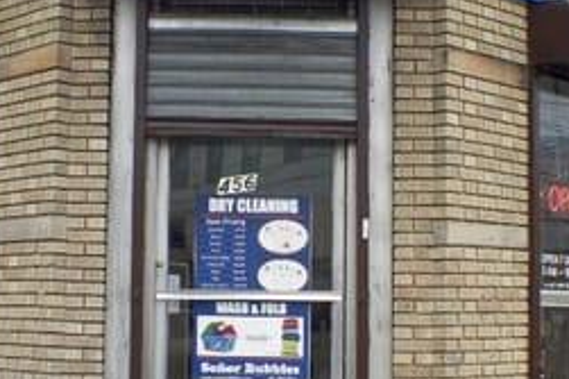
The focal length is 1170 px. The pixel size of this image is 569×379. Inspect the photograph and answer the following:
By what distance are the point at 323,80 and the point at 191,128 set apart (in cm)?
77

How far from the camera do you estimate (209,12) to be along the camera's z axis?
255 inches

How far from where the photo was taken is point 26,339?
6.44m

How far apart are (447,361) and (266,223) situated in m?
1.23

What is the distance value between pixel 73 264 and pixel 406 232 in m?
1.81

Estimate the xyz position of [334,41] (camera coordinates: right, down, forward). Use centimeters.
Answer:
(28, -81, 645)

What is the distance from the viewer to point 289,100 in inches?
251

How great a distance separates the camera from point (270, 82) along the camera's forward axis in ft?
21.0

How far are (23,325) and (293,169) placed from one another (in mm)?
1729

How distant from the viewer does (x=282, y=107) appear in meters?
6.37

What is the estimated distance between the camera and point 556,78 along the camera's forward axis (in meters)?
7.42

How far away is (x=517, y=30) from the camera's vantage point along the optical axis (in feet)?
22.7

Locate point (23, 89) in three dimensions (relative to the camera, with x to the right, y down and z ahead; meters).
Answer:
(-1.48, -0.57, 6.65)

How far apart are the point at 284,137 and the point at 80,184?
1.14 m

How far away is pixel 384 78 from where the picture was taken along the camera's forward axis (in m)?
6.42

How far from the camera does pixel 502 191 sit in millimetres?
6730

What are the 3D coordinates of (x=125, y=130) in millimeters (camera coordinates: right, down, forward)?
(-865, -321, 6362)

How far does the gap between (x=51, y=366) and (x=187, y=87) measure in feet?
5.49
